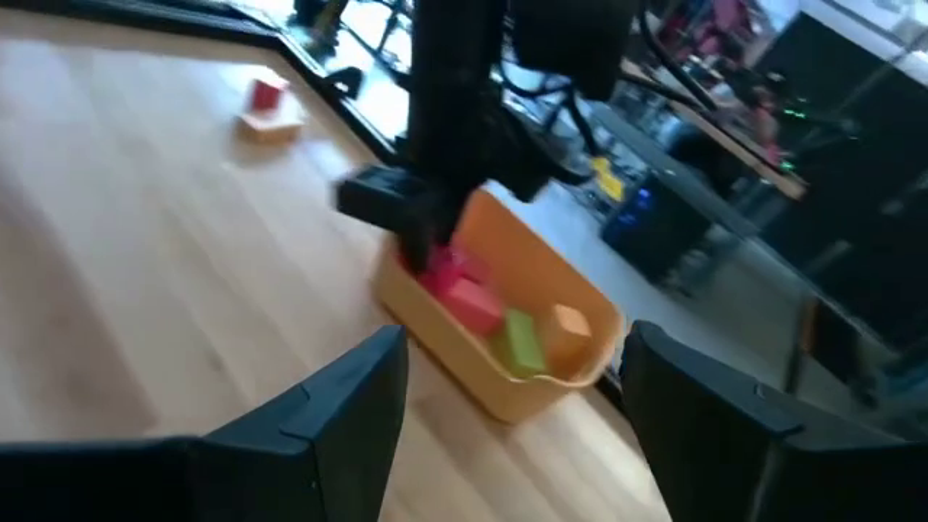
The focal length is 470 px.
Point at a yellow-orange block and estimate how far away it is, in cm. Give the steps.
Pixel: (566, 326)
Opposite edges: (565, 306), (565, 373)
Apparent span = 373 - 306 = 67 px
True span ≈ 5.8 cm
Depth = focal length * true span / apparent span = 470 * 5.8 / 67 = 40.7 cm
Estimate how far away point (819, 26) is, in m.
3.215
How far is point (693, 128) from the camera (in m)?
3.031
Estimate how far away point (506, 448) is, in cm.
35.7
